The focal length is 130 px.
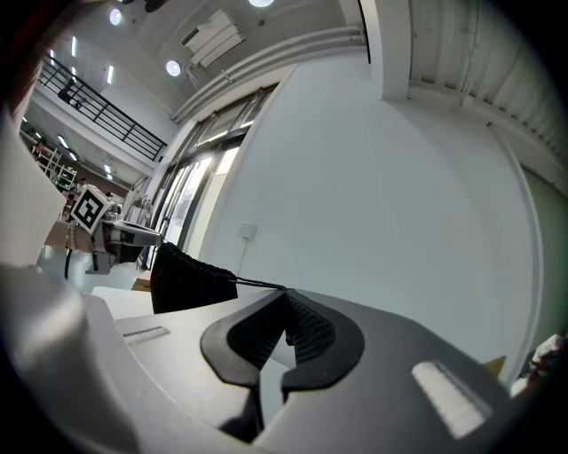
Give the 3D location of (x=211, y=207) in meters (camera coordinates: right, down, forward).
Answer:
(-0.901, -0.179, 1.559)

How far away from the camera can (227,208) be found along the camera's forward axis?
0.90 m

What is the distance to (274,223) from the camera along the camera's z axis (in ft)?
2.31

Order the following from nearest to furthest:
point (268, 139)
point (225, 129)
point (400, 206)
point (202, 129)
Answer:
point (400, 206) → point (268, 139) → point (225, 129) → point (202, 129)

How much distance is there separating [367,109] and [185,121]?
20.373 ft

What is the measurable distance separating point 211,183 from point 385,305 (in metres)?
2.17

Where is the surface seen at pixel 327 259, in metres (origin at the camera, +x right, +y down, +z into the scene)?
(0.190, 0.159, 0.541)

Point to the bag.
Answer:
(186, 277)

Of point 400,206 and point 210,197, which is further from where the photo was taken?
point 210,197

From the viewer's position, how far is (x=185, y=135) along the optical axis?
3647 mm

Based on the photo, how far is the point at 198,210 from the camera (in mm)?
1682

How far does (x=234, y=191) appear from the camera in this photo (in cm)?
92.4

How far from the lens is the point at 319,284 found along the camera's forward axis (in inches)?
20.56

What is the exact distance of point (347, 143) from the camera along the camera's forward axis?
2.214 feet

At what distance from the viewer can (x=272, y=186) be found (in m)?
0.79

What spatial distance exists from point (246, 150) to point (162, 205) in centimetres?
288.0

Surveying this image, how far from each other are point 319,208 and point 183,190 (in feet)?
8.42

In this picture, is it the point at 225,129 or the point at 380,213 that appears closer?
the point at 380,213
